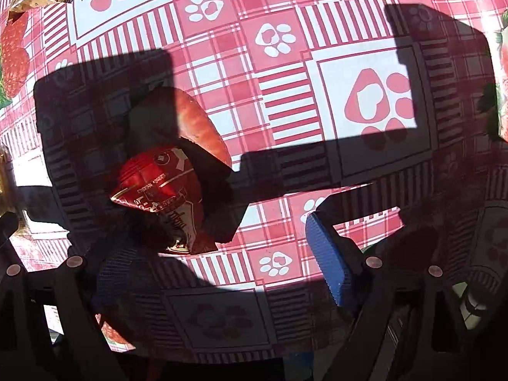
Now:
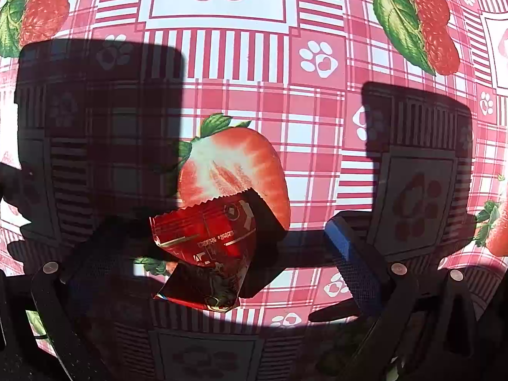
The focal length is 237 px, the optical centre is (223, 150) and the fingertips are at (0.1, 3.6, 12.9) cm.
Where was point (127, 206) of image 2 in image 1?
[103, 182]
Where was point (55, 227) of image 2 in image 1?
[66, 220]
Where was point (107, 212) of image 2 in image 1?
[93, 192]
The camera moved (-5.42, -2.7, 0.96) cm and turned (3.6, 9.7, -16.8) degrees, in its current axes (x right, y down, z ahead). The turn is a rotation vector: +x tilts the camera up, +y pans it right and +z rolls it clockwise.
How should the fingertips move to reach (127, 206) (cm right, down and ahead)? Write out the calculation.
In image 1: (103, 182)
Lens distortion: too large to triangulate
Depth ≈ 11.2 cm
Right of the camera ≈ -4.9 cm
Down from the camera ≈ 2.9 cm
Offset = (right, down, depth) − fingertips = (-4.9, 2.9, 11.2) − (0.1, 3.6, 12.9) = (-5.0, -0.7, -1.7) cm
Between the fingers? no
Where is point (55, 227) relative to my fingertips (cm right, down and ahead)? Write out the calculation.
In image 1: (66, 220)
Lens distortion: too large to triangulate
Depth ≈ 11.5 cm
Right of the camera ≈ -10.6 cm
Down from the camera ≈ 4.8 cm
Offset = (right, down, depth) − fingertips = (-10.6, 4.8, 11.5) − (0.1, 3.6, 12.9) = (-10.7, 1.2, -1.4) cm
Between the fingers? no
